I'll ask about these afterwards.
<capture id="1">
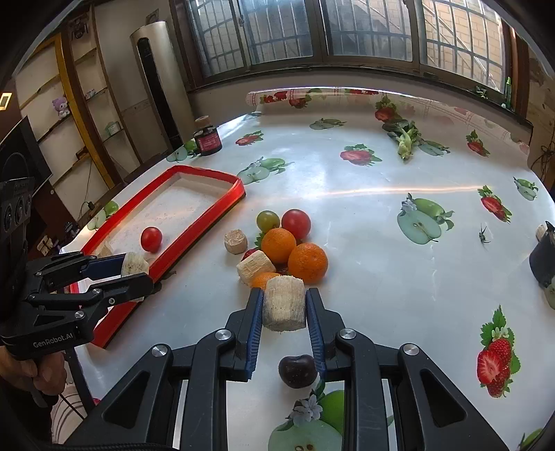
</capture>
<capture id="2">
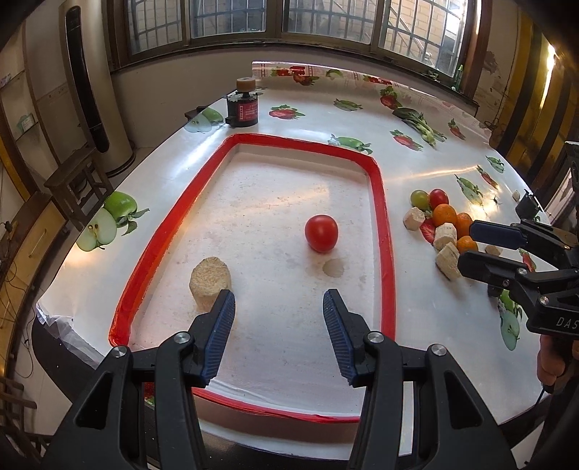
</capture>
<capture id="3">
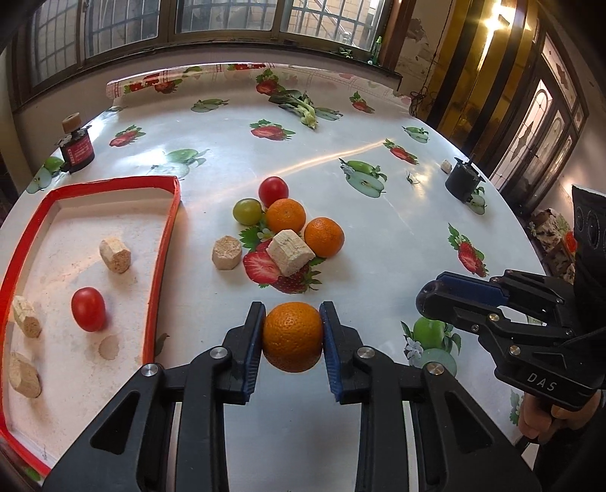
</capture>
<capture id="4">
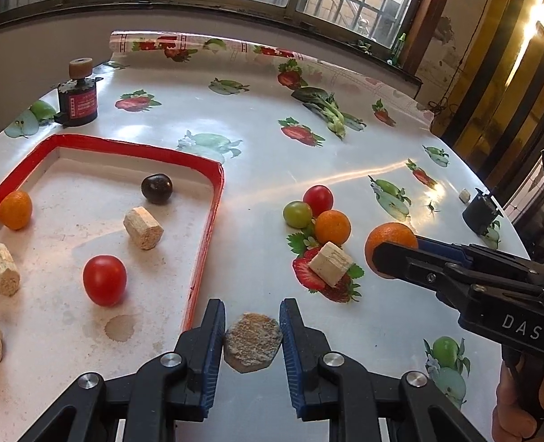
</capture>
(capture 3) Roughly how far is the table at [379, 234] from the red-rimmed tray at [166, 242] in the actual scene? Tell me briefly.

Looks like 8.5 inches.

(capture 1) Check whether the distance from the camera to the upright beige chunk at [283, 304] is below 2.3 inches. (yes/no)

no

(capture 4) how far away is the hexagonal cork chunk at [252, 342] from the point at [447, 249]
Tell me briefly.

Close to 5.6 inches.

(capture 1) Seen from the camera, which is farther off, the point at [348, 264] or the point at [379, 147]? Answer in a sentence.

The point at [379, 147] sits farther back.

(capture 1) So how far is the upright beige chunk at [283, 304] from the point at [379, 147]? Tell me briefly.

approx 15.0 inches

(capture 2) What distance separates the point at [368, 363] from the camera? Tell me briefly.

Close to 2.6 inches.

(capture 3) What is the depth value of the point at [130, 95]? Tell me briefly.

15.1 inches.

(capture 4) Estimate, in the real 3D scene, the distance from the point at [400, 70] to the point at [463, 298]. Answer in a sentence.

My estimate is 58.8 inches.

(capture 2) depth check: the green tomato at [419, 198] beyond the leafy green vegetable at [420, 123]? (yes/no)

no

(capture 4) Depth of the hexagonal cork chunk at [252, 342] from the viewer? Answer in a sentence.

The camera is 4.3 inches from the hexagonal cork chunk at [252, 342].

